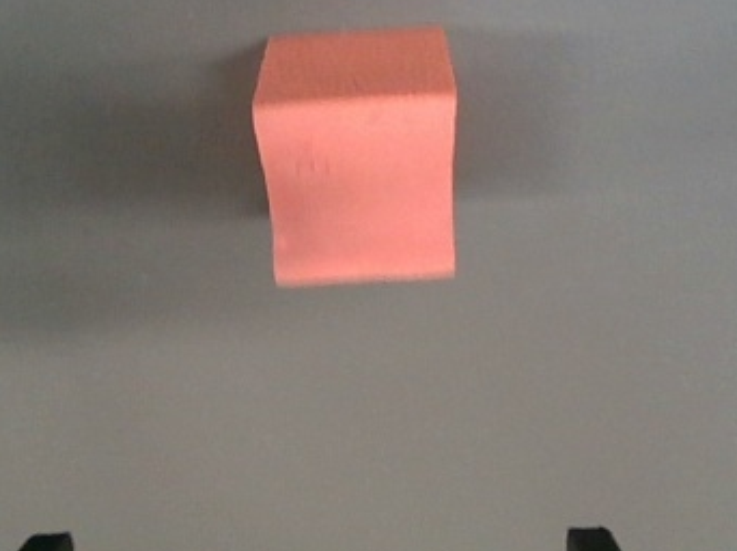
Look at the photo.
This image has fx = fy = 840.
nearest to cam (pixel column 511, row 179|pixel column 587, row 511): pixel column 511, row 179
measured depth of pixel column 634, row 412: 379 millimeters
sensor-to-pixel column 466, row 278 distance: 337 millimeters
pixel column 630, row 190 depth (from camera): 314 millimeters
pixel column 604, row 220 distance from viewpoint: 321 millimeters
